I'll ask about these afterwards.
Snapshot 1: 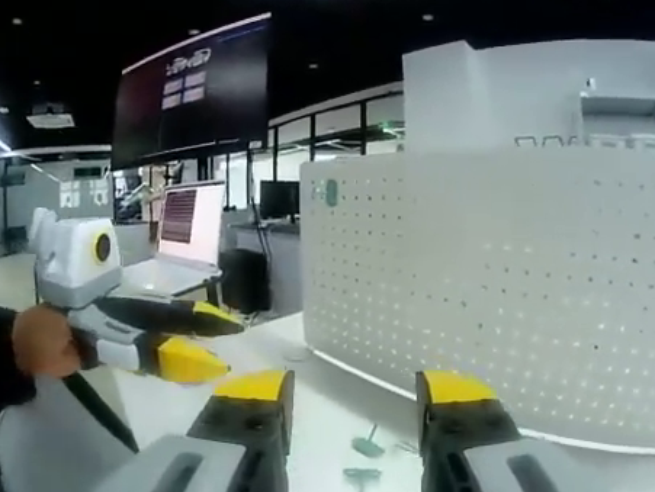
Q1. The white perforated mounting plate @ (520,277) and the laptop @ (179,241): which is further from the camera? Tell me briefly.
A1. The laptop, by depth.

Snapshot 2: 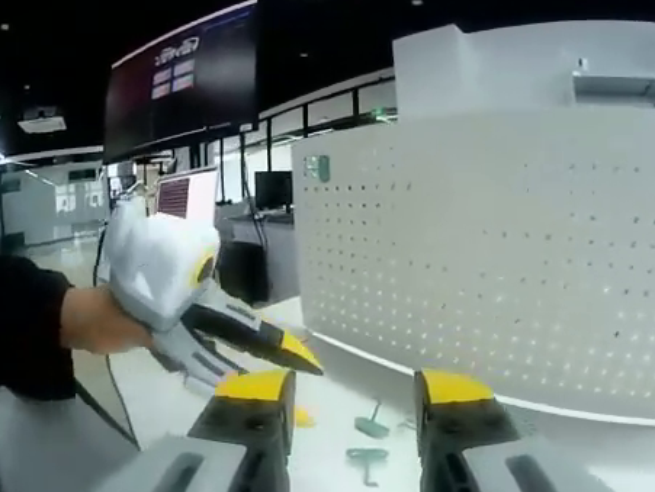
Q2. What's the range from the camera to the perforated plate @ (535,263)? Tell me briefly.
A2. Maybe 28.1 centimetres.

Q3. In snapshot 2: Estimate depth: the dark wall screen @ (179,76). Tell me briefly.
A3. It's about 64.2 centimetres away.

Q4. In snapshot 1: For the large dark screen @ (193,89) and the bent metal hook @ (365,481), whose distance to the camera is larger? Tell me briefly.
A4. The large dark screen, it's more distant.

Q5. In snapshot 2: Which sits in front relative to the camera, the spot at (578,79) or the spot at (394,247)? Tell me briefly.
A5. The spot at (394,247) is closer.

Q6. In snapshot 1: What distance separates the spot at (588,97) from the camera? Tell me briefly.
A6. That's 129.4 centimetres.

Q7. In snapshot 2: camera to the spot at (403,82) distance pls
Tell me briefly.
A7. Roughly 271.0 centimetres from the viewpoint.

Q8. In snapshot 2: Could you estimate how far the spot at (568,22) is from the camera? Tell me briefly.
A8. It's 149.8 centimetres away.

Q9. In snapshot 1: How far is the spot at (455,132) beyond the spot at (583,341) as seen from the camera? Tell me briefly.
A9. 225.7 centimetres, approximately.

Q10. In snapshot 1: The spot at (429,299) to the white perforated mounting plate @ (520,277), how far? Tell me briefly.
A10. Estimated: 13.0 centimetres.

